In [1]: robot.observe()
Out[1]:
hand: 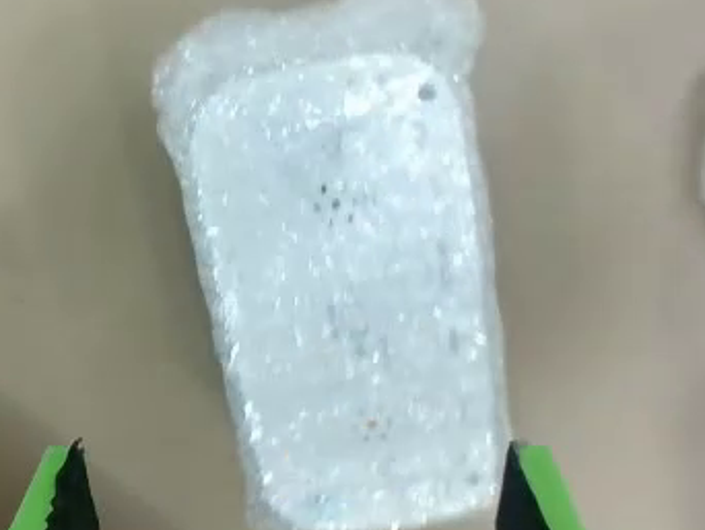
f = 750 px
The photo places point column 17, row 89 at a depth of 226 mm.
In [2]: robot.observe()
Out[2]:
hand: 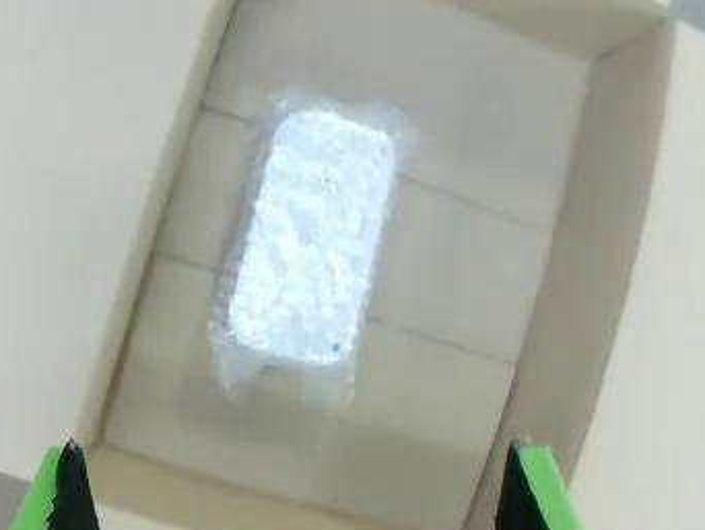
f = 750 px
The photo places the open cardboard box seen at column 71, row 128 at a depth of 327 mm.
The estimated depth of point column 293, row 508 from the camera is 442 mm.
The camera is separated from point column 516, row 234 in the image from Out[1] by 246 mm.
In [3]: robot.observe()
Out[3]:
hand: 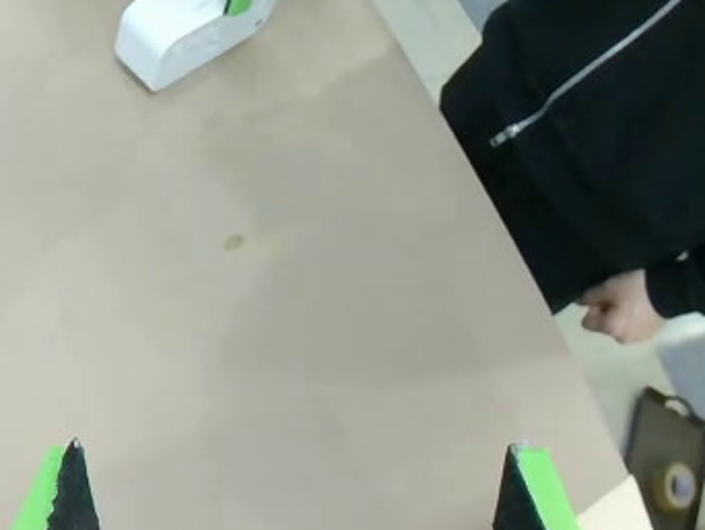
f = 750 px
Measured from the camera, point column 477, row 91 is 795 mm away.
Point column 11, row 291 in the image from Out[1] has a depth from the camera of 246 mm.
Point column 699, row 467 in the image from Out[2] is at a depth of 398 mm.
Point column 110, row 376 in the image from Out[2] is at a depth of 401 mm.
